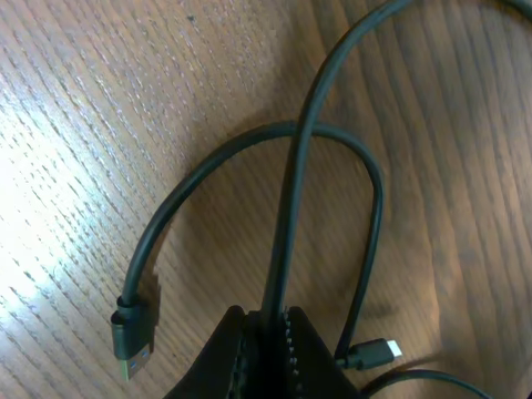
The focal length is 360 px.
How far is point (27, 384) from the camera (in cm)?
13.4
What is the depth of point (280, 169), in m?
0.143
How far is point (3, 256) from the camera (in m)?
0.122
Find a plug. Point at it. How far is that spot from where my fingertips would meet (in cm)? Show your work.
Where the fingertips would meet: at (262, 327), depth ~ 9.5 cm
Plug: at (132, 319), depth ~ 13.4 cm
Ahead = object depth - fingertip depth = 13.4 - 9.5 = 3.9 cm
Right of the fingertips ~ -4.9 cm
Down from the fingertips ~ 1.1 cm
Straight-line distance = sqrt(ahead**2 + right**2 + down**2) = sqrt(3.9**2 + (-4.9)**2 + 1.1**2) = 6.4 cm
